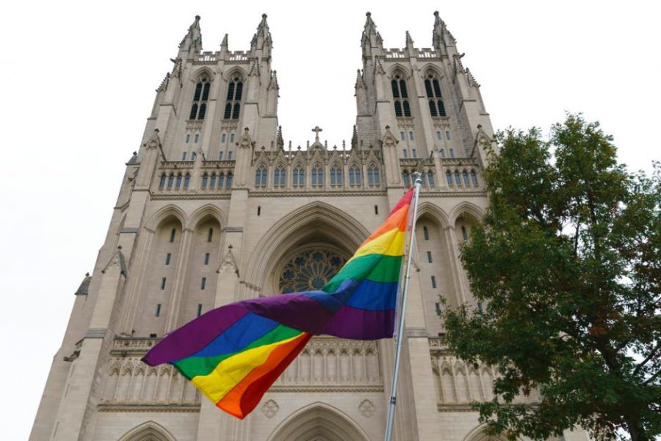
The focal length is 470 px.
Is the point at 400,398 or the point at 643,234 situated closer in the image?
the point at 643,234

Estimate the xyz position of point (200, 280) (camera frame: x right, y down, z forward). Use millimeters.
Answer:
(-6828, 3153, 24750)

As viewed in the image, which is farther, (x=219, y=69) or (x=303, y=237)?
(x=219, y=69)

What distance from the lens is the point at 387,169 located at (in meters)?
26.7

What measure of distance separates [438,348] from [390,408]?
14629mm

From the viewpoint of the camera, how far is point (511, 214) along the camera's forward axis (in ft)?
37.7

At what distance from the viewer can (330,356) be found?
21.8 meters

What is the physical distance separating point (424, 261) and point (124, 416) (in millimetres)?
15843

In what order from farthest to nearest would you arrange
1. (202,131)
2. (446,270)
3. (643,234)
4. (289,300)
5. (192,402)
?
(202,131) → (446,270) → (192,402) → (643,234) → (289,300)

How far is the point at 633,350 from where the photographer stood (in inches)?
377

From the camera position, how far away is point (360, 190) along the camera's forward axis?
26406 millimetres

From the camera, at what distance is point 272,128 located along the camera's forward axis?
3231cm

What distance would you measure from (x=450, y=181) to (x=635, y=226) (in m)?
17.0

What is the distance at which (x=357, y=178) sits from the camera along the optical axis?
90.0ft

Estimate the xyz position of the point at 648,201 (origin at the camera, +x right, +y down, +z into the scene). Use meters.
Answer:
(6.94, -0.42, 10.24)

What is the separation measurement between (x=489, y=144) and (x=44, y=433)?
859 inches

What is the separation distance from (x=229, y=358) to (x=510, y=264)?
6.78m

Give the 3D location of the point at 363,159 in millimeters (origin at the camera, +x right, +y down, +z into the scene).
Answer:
(1950, -3615, 28031)

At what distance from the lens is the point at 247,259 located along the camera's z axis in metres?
24.0

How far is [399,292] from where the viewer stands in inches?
370

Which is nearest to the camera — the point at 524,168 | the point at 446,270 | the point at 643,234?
the point at 643,234

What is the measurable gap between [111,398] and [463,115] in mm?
25616

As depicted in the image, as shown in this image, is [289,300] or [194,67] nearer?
[289,300]
